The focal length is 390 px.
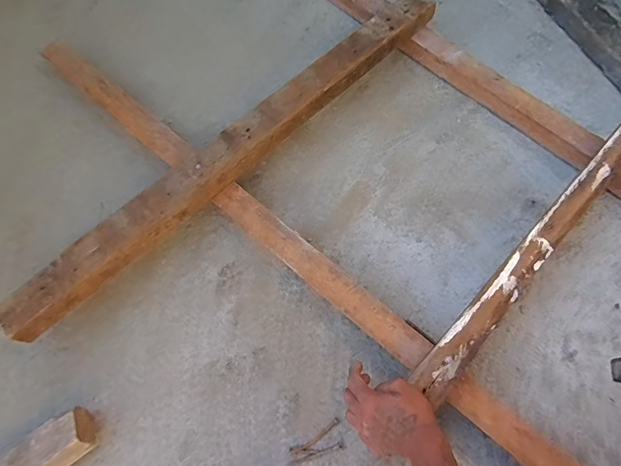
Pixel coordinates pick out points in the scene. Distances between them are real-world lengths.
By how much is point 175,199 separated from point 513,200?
0.562 metres

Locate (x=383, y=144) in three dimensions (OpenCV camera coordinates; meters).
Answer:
(0.139, -0.168, 0.724)

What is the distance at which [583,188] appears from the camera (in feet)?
1.866

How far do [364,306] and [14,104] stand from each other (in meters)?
0.813

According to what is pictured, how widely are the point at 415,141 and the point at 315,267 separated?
0.325m

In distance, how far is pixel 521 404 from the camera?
0.533m

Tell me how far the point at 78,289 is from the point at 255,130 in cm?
34.8

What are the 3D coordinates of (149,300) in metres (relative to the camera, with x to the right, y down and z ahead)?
(-0.253, 0.106, 0.640)

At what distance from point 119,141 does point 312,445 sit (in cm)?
62.7

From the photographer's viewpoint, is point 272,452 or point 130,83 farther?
point 130,83

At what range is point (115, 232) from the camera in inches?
23.02

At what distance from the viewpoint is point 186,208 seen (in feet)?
2.039

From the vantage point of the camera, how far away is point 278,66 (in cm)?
83.5

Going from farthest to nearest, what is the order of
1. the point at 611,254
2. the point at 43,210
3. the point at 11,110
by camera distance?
1. the point at 11,110
2. the point at 43,210
3. the point at 611,254

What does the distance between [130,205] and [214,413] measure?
32.8cm

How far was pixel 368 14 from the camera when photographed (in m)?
0.817

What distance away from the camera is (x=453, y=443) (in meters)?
0.522

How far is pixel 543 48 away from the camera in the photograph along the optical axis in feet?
2.576

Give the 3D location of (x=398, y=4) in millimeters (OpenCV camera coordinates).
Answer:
(175, -447, 749)

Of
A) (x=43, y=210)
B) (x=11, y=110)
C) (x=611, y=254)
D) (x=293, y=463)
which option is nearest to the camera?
(x=293, y=463)

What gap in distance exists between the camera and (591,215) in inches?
24.85

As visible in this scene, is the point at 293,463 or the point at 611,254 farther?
the point at 611,254
